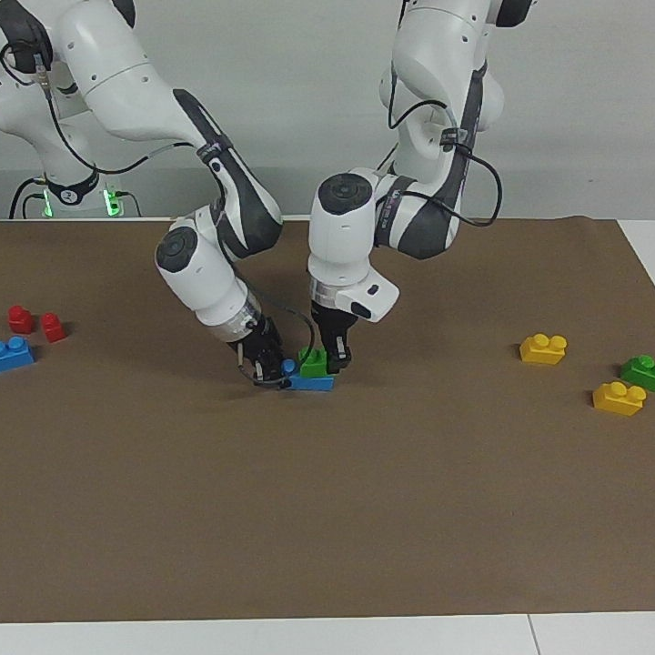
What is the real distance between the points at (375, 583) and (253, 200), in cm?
58.0
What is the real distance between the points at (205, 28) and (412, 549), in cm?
139.2
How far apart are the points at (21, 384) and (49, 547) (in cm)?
29.6
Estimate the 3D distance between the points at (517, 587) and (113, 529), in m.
0.60
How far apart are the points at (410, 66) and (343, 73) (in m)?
0.97
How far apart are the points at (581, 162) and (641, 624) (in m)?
1.65
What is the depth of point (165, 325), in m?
1.07
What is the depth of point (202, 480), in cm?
89.8
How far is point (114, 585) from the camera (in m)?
0.81
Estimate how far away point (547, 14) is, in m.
1.54
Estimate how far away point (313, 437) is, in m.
0.94
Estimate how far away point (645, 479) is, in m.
0.91
